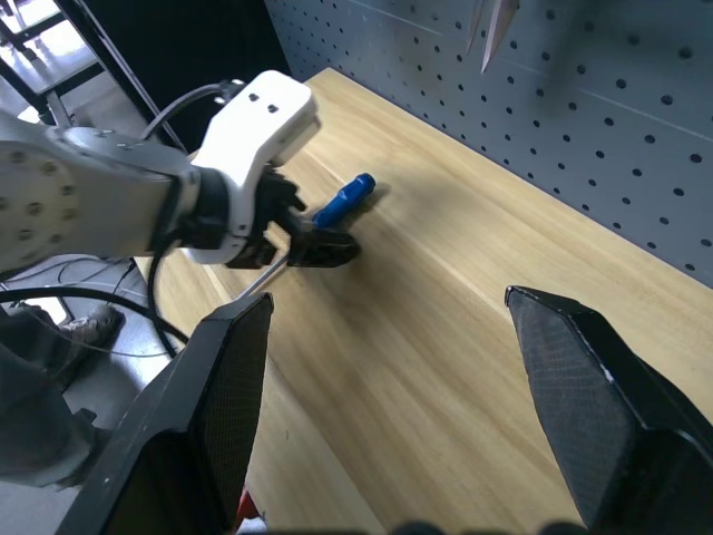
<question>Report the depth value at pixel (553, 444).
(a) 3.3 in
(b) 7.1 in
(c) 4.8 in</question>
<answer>(a) 3.3 in</answer>
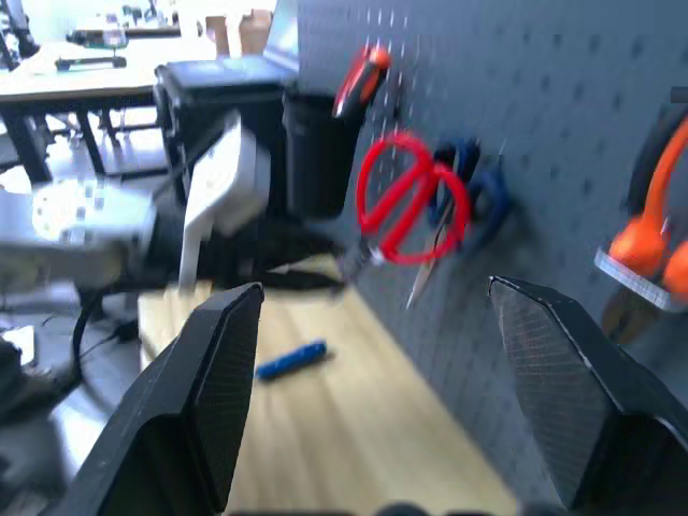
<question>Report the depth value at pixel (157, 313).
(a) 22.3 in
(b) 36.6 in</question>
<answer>(a) 22.3 in</answer>
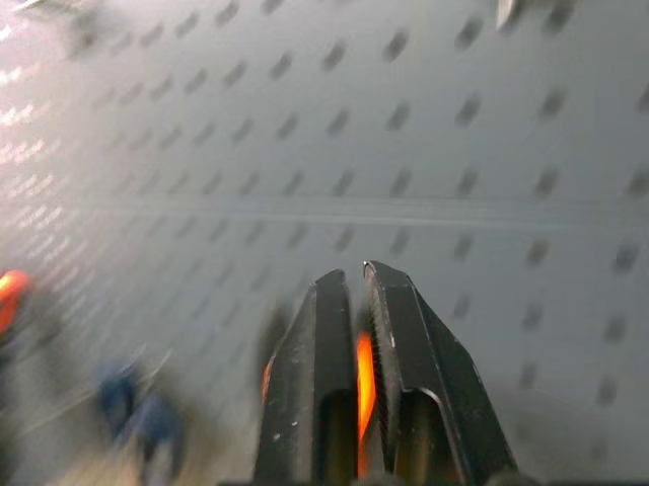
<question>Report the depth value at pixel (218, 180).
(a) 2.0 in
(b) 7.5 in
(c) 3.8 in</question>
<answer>(b) 7.5 in</answer>
